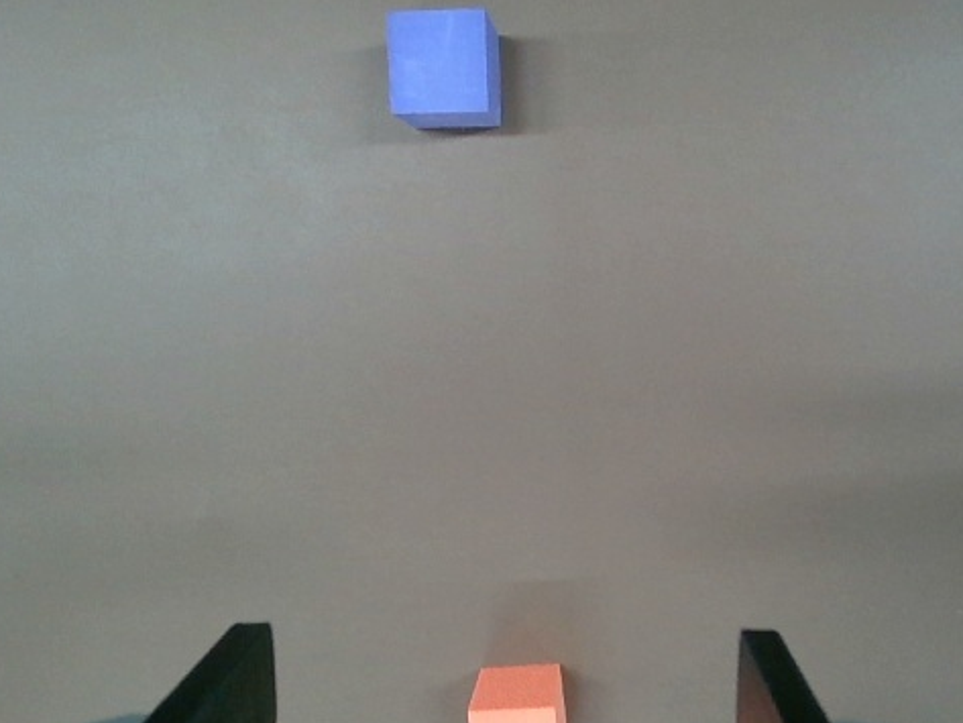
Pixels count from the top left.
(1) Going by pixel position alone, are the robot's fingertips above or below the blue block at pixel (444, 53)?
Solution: In the shot, the robot's fingertips are below the blue block at pixel (444, 53).
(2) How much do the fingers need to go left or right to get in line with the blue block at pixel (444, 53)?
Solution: Should be 58 millimeters to the left.
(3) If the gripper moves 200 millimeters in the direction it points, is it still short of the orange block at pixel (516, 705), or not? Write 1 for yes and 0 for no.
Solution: 1
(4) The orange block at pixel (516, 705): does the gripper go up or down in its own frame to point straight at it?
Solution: It's down in the gripper's frame.
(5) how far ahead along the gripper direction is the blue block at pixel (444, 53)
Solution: It's 330 millimeters.
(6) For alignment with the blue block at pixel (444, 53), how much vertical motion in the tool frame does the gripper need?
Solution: You need 204 millimeters up.
